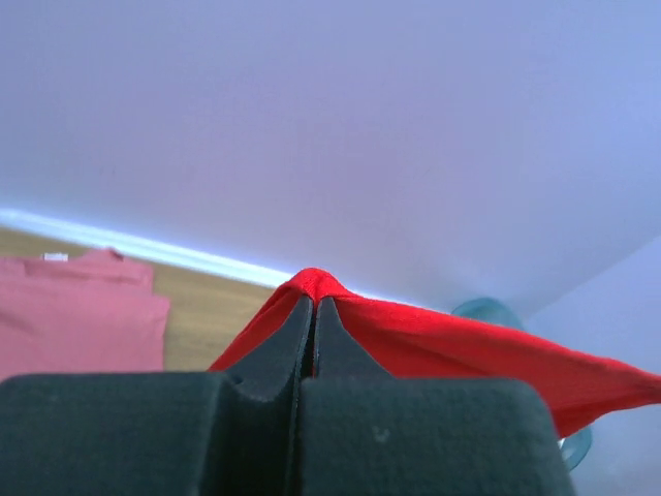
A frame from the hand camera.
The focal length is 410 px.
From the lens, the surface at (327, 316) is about 119mm away.
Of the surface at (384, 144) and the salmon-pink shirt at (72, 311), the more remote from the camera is the surface at (384, 144).
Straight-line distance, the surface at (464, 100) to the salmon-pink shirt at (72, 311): 584mm.
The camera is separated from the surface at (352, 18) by 461mm.
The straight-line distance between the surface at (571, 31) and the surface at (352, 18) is 272mm.
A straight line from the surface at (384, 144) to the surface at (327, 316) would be 518mm long.
